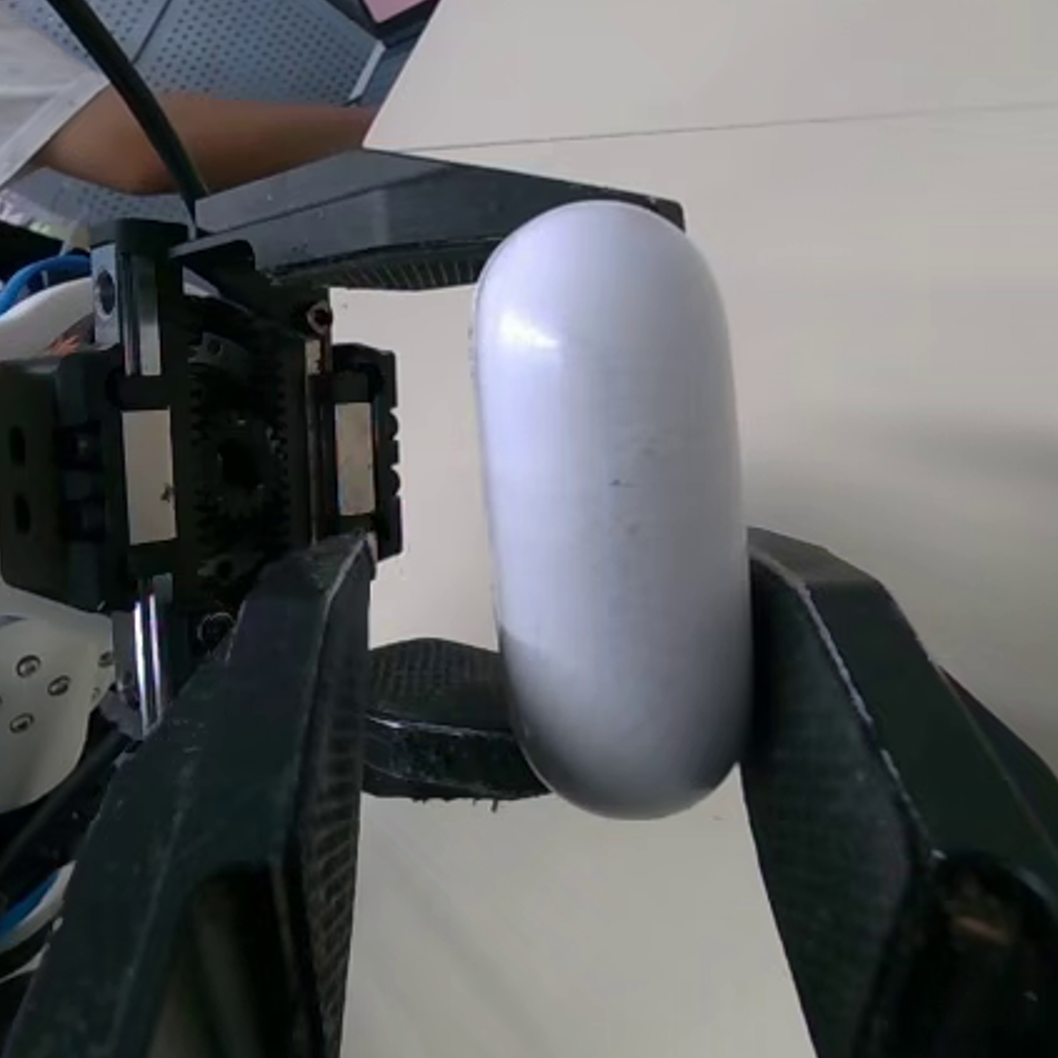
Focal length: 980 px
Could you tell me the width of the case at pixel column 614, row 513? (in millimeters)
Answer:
21 millimeters
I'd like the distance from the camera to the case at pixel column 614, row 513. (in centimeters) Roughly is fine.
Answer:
7 centimeters
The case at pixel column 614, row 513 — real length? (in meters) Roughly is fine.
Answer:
0.05 meters
